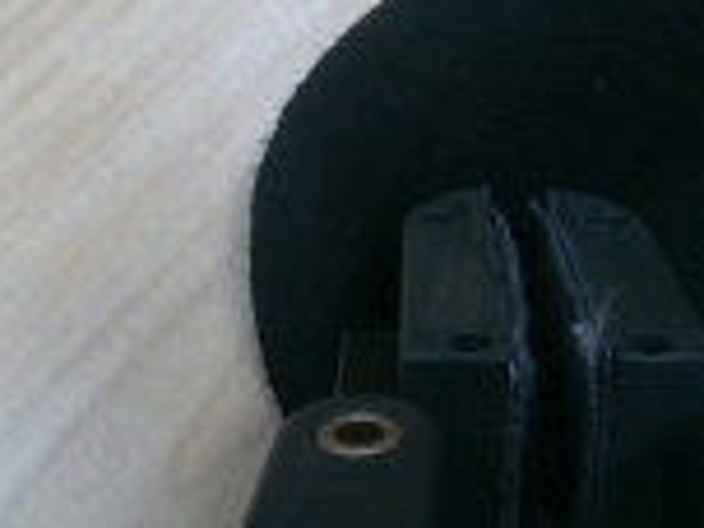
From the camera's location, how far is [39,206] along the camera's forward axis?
123 mm

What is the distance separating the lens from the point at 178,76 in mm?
131

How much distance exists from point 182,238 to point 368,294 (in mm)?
31

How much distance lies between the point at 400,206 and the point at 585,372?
1.31 inches

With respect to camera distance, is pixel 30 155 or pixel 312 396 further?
pixel 30 155

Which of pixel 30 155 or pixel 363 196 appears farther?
pixel 30 155

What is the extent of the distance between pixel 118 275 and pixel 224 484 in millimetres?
28

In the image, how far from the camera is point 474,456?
0.251 ft

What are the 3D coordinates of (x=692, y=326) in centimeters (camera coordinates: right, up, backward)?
(2.7, -0.5, -7.7)

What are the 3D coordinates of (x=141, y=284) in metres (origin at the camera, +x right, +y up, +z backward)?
(-0.024, -0.002, -0.118)

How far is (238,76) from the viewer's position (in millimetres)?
131

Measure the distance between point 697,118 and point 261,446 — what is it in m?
0.061

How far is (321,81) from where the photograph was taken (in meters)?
0.121

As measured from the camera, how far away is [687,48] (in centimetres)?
11.6

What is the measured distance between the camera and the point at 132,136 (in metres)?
0.127

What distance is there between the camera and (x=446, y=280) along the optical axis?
8.6 centimetres

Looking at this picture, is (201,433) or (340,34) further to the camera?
(340,34)

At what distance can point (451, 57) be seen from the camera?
11.2cm

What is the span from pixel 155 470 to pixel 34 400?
0.052 feet

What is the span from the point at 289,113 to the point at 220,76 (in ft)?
0.048

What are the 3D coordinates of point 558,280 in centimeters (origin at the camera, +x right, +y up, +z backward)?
(1.8, -0.1, -8.7)
